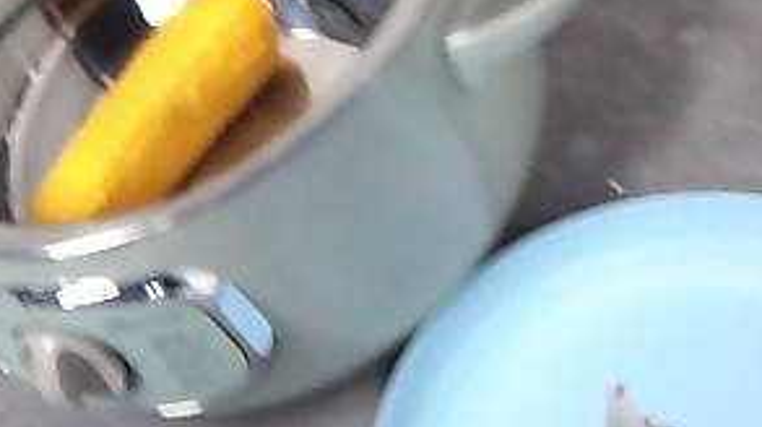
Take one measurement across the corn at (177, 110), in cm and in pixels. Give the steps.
Real size ≈ 4.4 cm
Edges: (122, 71), (218, 139)
Size in pixels = √((218 − 122)² + (139 − 71)²) = 118 px
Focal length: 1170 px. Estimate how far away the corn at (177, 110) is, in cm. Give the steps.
Distance = focal length × real size ÷ size in pixels = 1170 × 4.4 ÷ 118 = 43.6 cm
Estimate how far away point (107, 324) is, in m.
0.362
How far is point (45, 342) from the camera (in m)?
0.373
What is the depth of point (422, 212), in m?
0.372
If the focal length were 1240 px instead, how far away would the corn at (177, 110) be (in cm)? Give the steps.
Distance = focal length × real size ÷ size in pixels = 1240 × 4.4 ÷ 118 = 46.2 cm
